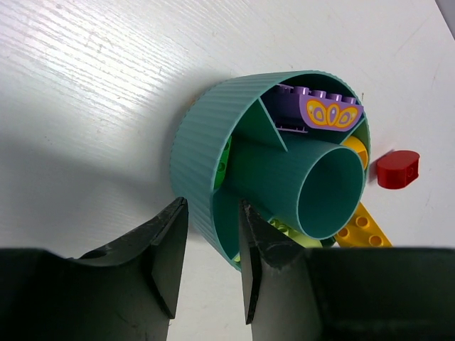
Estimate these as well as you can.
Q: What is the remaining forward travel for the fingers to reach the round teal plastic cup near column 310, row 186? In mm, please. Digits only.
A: 45
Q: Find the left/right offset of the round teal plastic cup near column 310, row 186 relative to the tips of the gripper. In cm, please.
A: right by 7.2
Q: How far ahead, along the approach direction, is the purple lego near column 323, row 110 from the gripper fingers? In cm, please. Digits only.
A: 5.8
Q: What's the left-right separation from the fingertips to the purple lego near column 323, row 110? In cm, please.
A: right by 6.7
